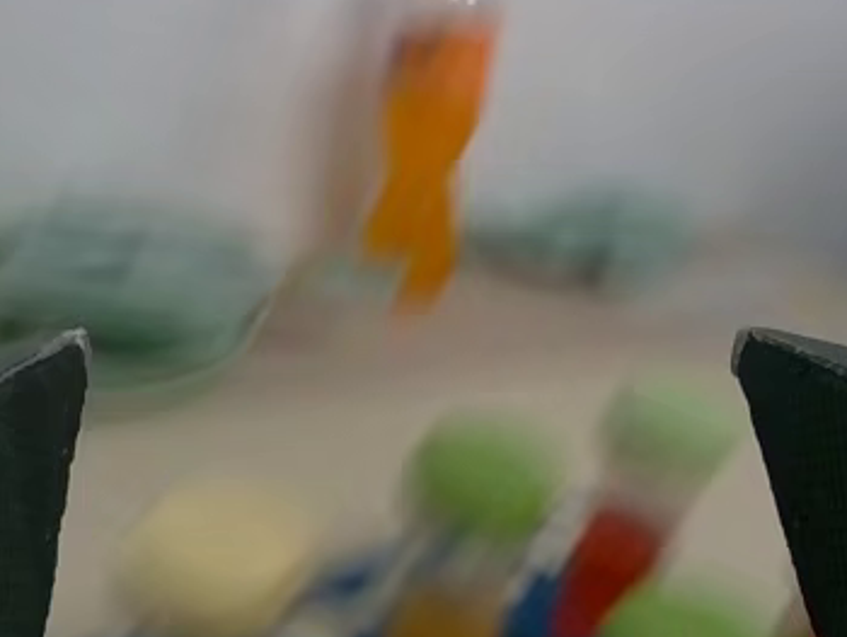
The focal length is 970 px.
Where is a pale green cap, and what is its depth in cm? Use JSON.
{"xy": [666, 427], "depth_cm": 25.9}
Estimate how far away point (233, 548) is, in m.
0.187
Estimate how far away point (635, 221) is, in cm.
74.3
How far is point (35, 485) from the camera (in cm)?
8.6
